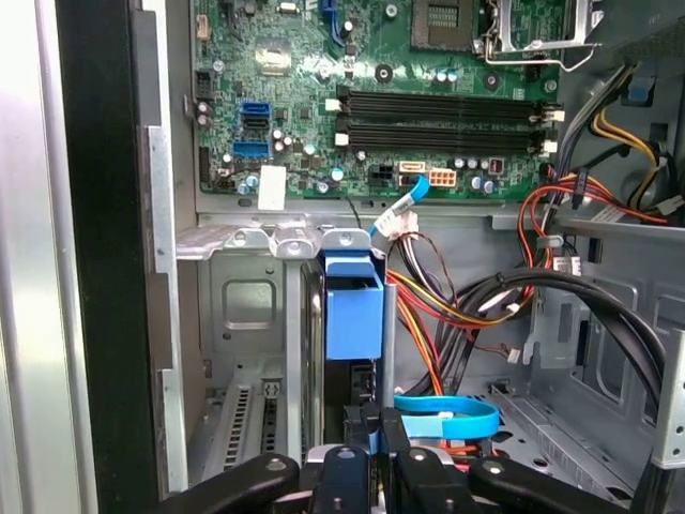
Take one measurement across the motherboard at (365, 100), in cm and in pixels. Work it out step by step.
Real size ≈ 23.9 cm
Opposite edges: (195, 100), (554, 100)
Size in the image = 554 - 195 = 359 px
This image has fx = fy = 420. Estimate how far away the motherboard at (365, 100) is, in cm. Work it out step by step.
Distance = focal length × real size / size in the image = 420 × 23.9 / 359 = 28.0 cm
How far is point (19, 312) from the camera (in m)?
0.119
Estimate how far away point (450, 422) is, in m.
0.163
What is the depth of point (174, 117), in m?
0.230
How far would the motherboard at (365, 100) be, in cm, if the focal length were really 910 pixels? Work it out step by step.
Distance = focal length × real size / size in the image = 910 × 23.9 / 359 = 60.6 cm
